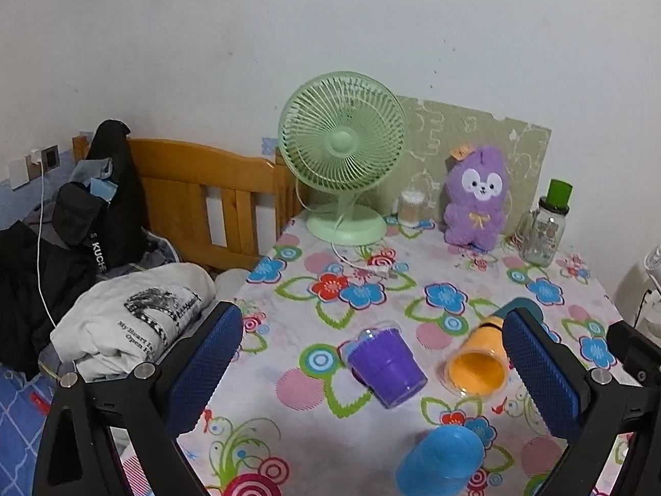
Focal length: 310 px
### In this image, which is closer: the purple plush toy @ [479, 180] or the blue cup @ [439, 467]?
The blue cup

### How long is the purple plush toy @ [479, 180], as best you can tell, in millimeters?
213 millimeters

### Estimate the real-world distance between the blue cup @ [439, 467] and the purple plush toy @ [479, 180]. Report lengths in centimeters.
56 centimeters

